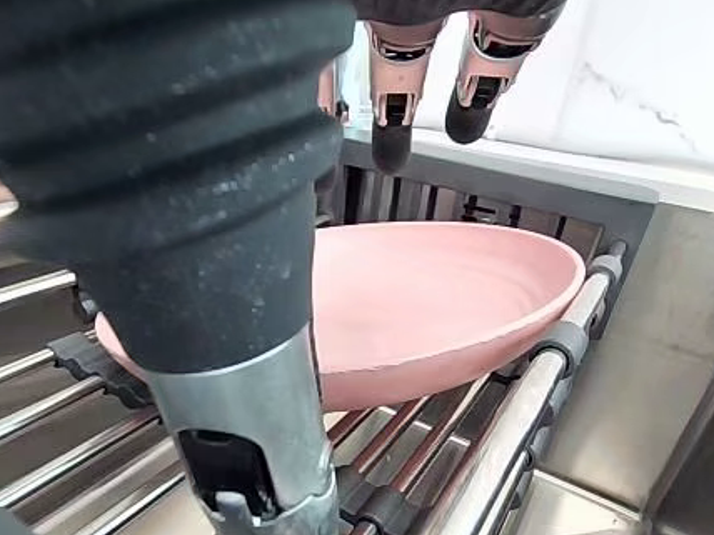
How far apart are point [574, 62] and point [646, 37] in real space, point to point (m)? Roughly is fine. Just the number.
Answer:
0.05
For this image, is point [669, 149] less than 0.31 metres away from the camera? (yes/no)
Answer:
no
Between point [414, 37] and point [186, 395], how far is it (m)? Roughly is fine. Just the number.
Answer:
0.11
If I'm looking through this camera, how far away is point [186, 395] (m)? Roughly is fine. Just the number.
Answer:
0.06
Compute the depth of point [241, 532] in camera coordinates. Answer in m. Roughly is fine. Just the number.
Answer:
0.07
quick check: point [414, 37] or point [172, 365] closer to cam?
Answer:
point [172, 365]
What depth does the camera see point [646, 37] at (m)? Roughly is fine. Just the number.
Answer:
0.40
